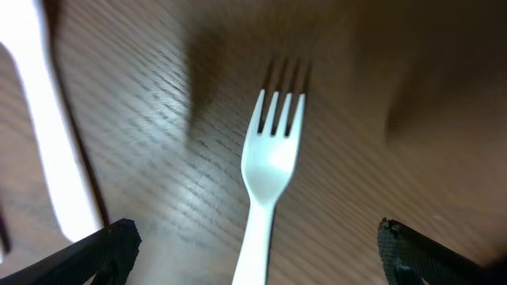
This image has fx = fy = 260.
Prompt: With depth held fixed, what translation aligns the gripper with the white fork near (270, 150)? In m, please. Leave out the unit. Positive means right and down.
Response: (0.008, -0.016)

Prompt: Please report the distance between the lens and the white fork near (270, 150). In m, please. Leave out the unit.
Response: 0.120

